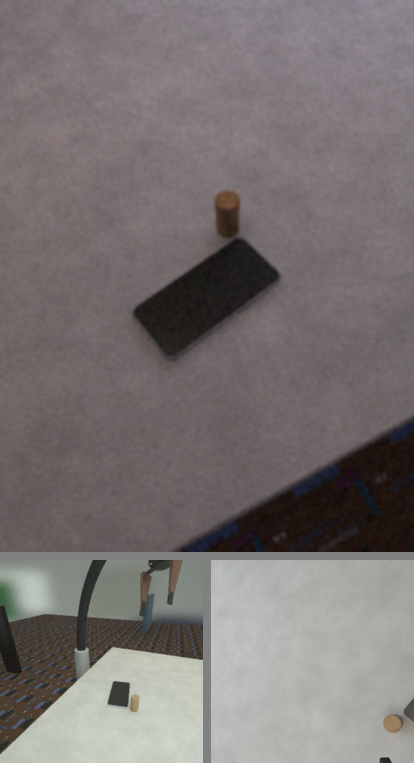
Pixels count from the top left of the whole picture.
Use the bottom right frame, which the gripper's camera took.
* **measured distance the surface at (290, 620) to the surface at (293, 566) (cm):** 13.4
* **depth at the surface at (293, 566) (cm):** 57.1
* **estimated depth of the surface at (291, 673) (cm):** 52.3
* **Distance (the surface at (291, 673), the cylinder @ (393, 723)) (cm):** 23.7
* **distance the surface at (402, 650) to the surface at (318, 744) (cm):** 24.0
